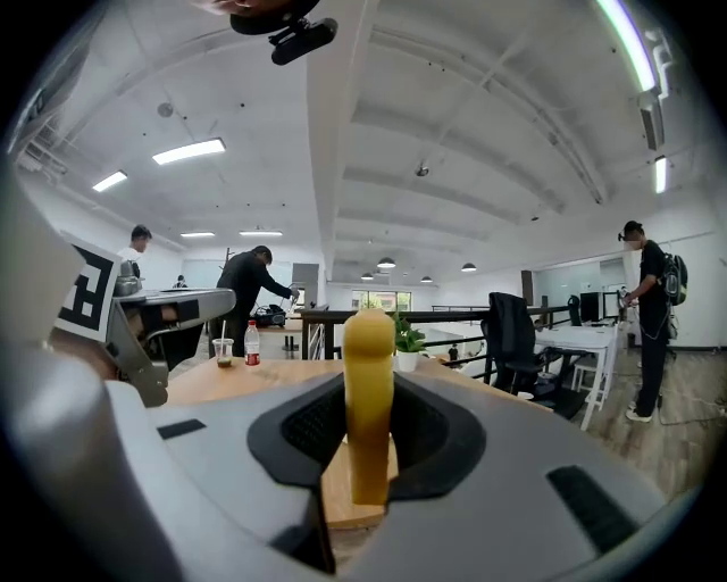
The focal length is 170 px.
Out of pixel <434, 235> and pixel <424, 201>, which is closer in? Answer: Pixel <424, 201>
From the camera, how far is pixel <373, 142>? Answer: 2.32 metres
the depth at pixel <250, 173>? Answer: 2.78 metres
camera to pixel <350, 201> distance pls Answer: 4.06 metres
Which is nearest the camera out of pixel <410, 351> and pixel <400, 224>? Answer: Pixel <410, 351>
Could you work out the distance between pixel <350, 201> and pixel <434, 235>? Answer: 3.19 metres
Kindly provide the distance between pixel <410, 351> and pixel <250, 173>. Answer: 4.29 metres
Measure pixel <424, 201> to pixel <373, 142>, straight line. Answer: 2.10 metres
